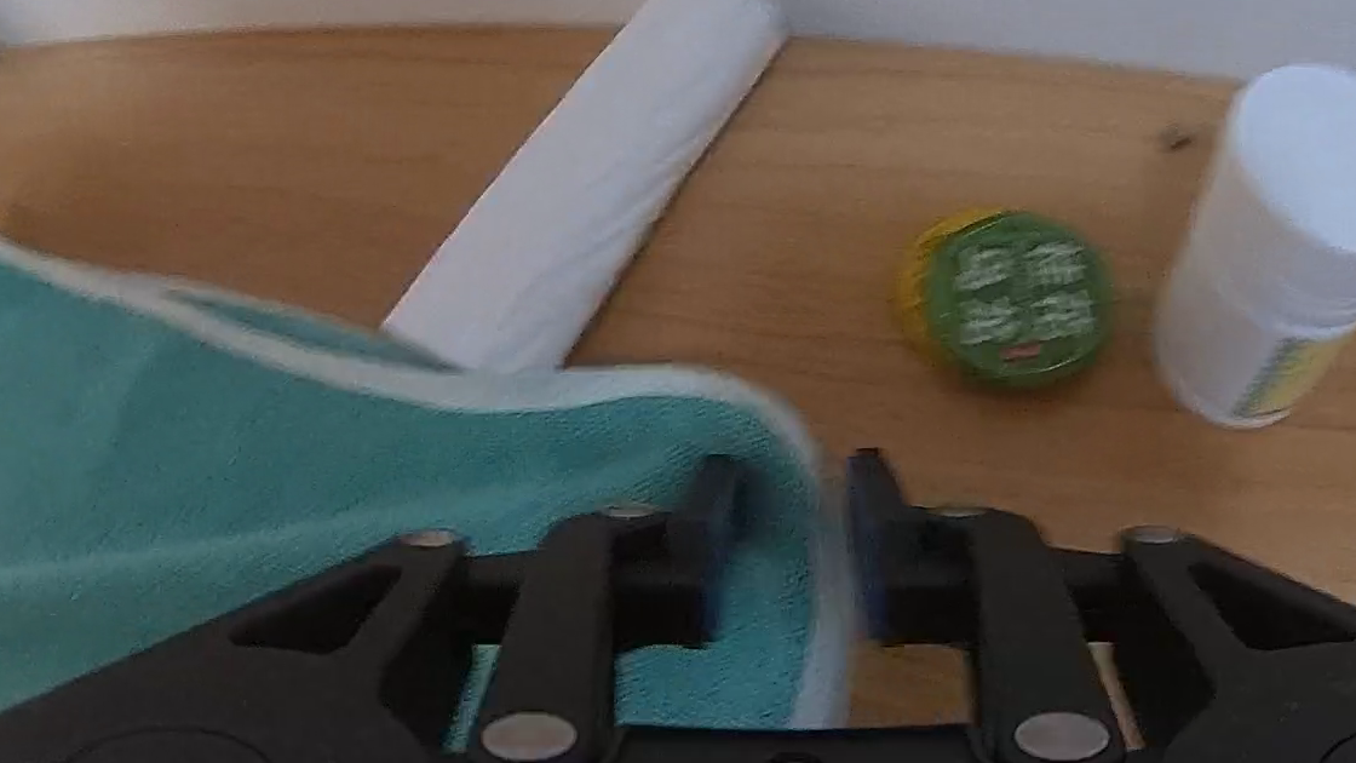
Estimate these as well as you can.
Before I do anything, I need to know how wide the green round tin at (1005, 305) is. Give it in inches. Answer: Around 1.8 in, I'd say.
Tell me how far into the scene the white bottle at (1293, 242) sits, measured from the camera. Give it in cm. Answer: Maybe 12.6 cm.
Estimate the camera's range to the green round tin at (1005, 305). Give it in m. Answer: It's about 0.179 m away.
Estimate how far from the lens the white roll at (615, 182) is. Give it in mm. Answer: Roughly 210 mm from the viewpoint.
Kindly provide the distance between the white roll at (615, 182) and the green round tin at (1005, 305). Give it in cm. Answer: ~9.4 cm
